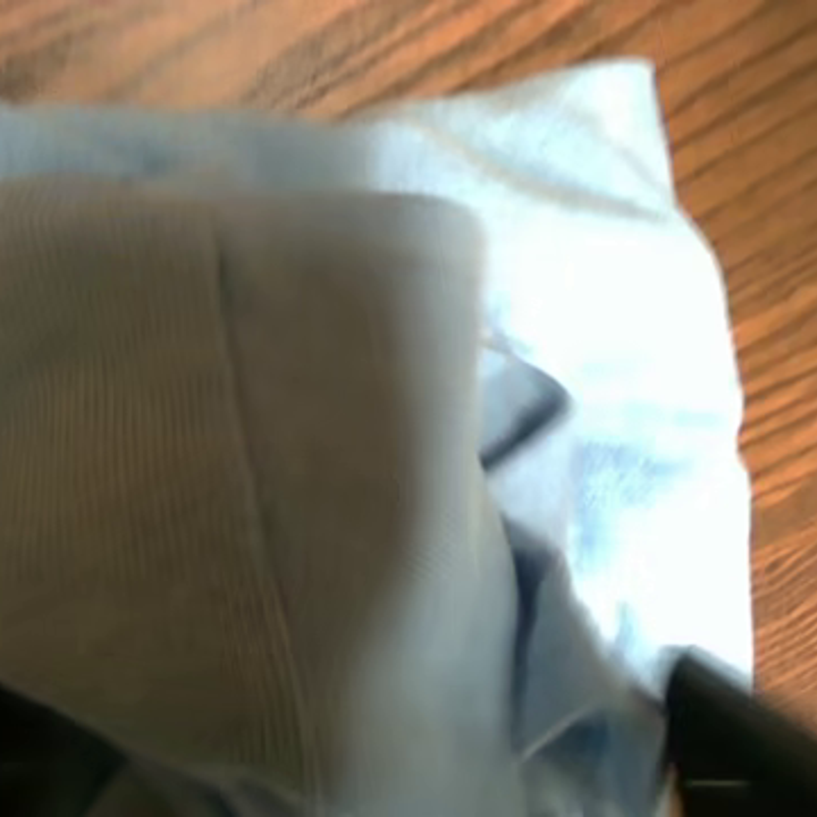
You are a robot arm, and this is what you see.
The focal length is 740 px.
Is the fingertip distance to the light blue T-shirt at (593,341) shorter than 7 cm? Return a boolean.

False

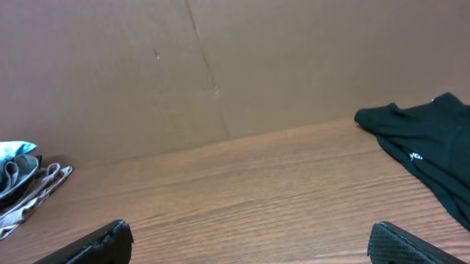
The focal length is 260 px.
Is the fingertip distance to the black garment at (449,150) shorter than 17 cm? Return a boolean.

False

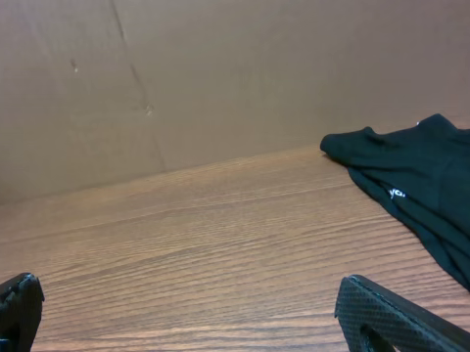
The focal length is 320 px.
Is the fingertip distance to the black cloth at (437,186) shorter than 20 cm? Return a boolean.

False

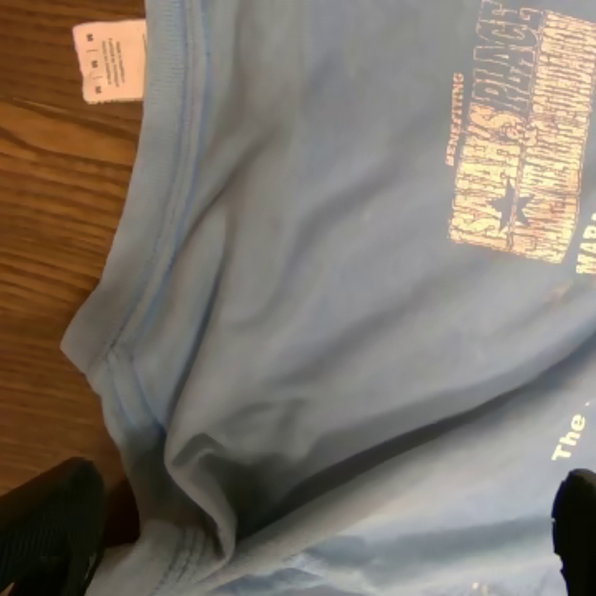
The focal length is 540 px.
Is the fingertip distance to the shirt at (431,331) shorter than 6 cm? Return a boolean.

False

